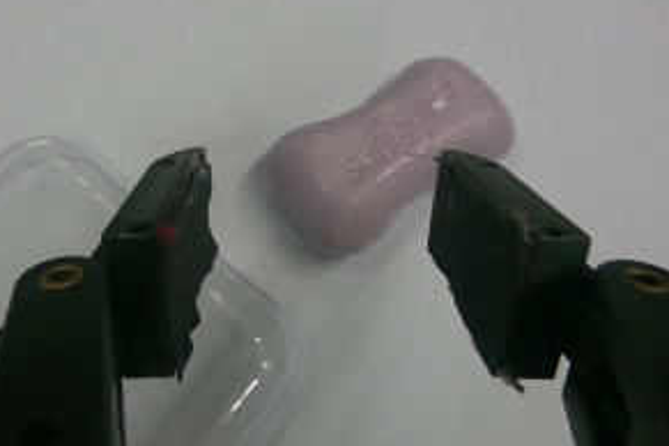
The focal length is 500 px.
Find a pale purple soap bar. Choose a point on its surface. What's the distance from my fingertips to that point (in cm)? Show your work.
Where the fingertips would meet: pixel (321, 201), depth ≈ 11.2 cm
Pale purple soap bar: pixel (389, 150), depth ≈ 17.0 cm
Forward = object depth - fingertip depth = 17.0 - 11.2 = 5.8 cm
Right of the fingertips ≈ 2.9 cm
Down from the fingertips ≈ -1.4 cm
Distance = √(forward² + right² + down²) = √(5.8² + 2.9² + (-1.4)²) = 6.6 cm
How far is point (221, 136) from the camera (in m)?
0.206
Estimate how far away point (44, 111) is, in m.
0.211
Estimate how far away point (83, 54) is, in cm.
22.4
